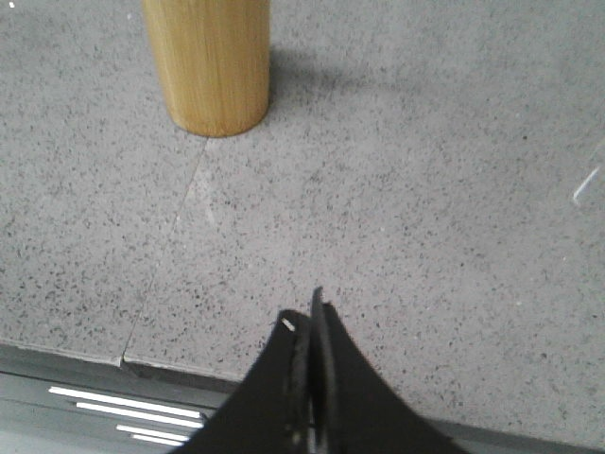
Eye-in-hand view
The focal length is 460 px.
For the fingertips to meet the bamboo cylinder, what sideways, vertical and forward/back shift is required in centimetres?
left: 5.8cm / up: 6.9cm / forward: 19.8cm
